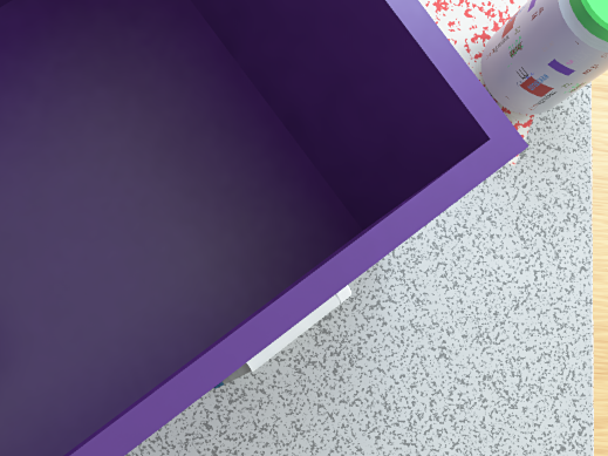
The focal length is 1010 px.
Question: Depth of pixel (231, 199) from the viewer?
Answer: Estimated at 0.611 meters.

Question: In this image, is the jar @ (579, 26) over 1 meter away from the camera?
Answer: nope

Question: Is pixel (193, 230) at less than 1 meter from the camera?
Answer: yep

Question: How long would a straight line from pixel (11, 141) to pixel (231, 199) be?
Answer: My estimate is 0.133 meters.

Question: i need the depth for pixel (11, 141)
Answer: 0.593 meters.

